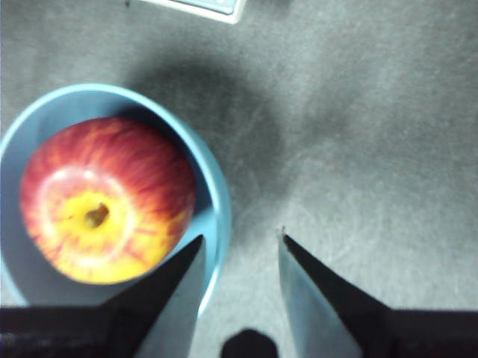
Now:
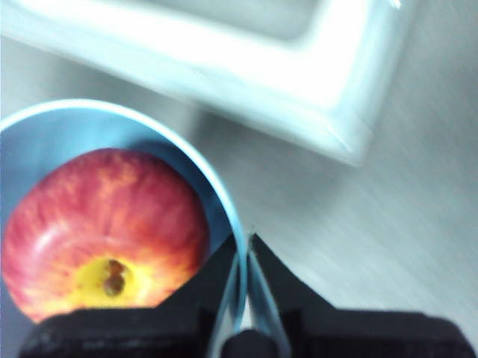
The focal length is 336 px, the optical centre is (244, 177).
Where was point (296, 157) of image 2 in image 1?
[207, 40]
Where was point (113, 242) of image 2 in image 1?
moved
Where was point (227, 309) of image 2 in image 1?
on the gripper
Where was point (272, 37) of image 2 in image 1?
out of view
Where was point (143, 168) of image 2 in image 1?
moved
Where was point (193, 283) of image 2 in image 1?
on the gripper
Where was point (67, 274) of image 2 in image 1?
moved
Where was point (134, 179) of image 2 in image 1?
moved
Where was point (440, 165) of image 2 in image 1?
[379, 30]
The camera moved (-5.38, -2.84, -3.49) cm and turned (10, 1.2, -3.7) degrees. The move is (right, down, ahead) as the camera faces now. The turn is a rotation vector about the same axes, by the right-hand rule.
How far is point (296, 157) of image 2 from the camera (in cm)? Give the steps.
In image 1: (207, 40)
Lens distortion: small
Without the rotation = (207, 40) rotated by (-10, -1.2, 3.7) degrees = (209, 102)
Disparity in x = 209 - 296 = -87 px
Pixels from centre = 209 - 244 = -35 px
Depth = (focal length × move right - pixels from centre × move ahead) / disparity = (336 × (-5.38) - (-35) × (-3.49)) / (-87) = (-1807.68 - 122.15) / (-87) = -1929.83 / (-87) = 22.2 cm
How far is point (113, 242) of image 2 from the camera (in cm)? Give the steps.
In image 1: it moved, so can't triangulate
Depth by eye ≈ 11.3 cm
